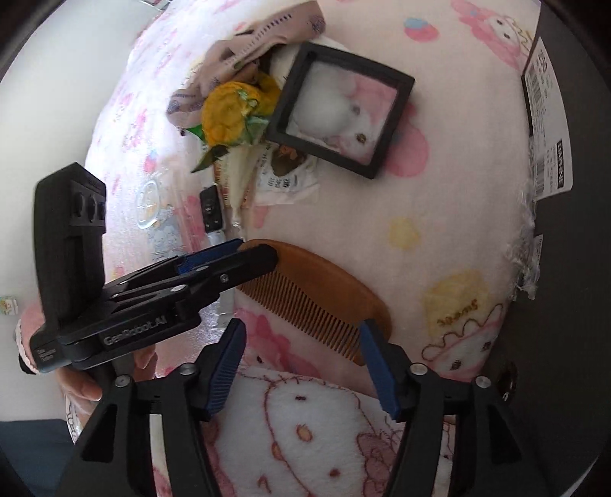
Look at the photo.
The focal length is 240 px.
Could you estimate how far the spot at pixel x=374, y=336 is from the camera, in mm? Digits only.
96

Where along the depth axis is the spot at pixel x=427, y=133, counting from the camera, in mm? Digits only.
96

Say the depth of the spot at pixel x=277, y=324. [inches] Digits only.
5.9

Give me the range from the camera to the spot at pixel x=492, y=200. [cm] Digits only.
8.4

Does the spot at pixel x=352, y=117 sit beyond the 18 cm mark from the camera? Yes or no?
no

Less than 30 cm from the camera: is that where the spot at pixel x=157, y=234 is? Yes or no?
yes

